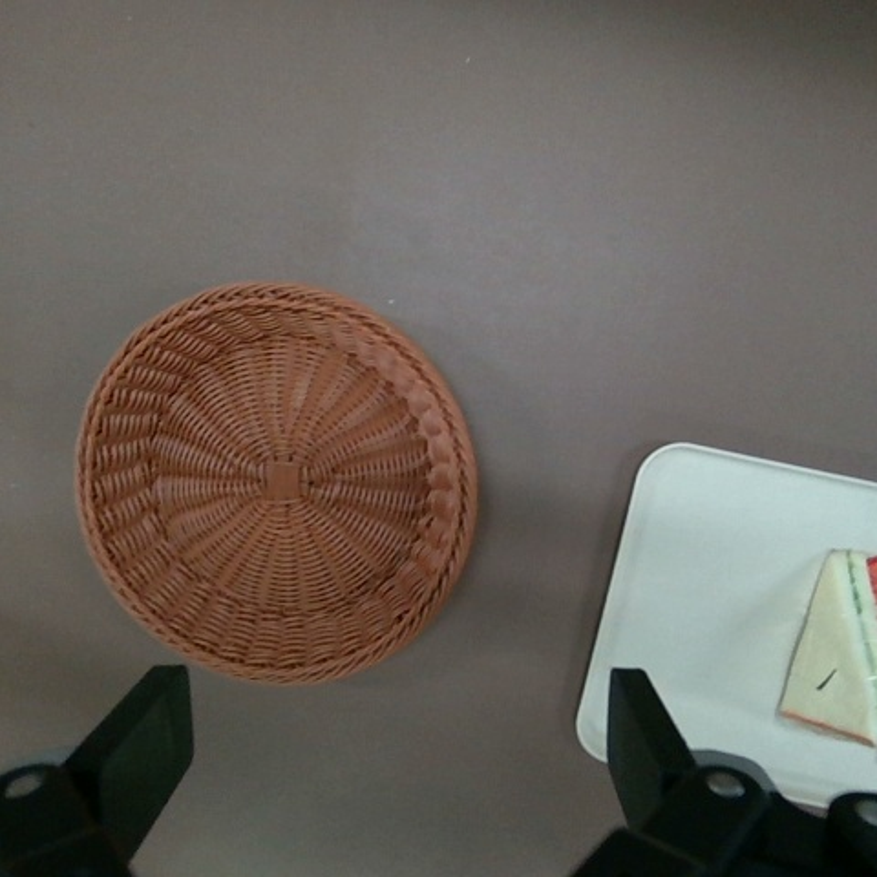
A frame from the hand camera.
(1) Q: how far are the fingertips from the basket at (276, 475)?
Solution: approx 40.2 cm
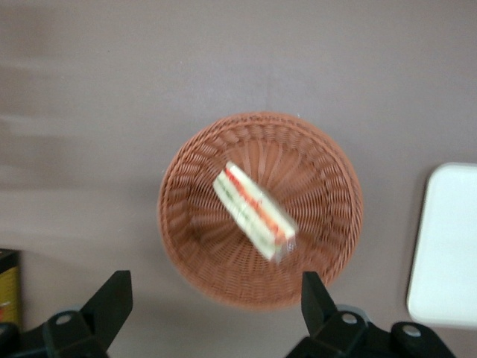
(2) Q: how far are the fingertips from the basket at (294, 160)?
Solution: approx 30.4 cm
